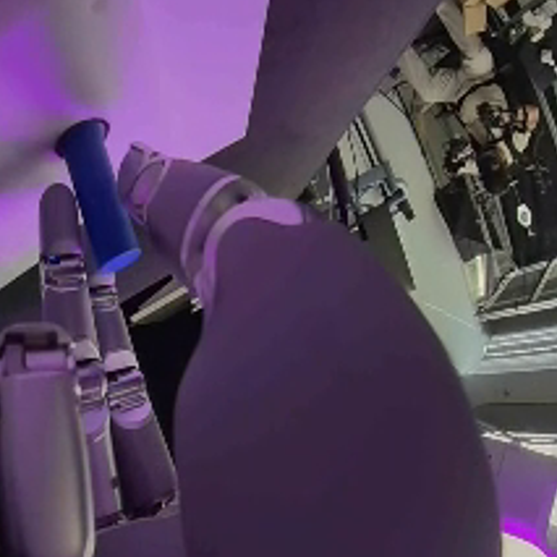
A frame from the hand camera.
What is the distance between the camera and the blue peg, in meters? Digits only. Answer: 0.108
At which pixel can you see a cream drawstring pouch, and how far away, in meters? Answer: No cream drawstring pouch visible.
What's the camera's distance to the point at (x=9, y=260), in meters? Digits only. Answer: 0.161
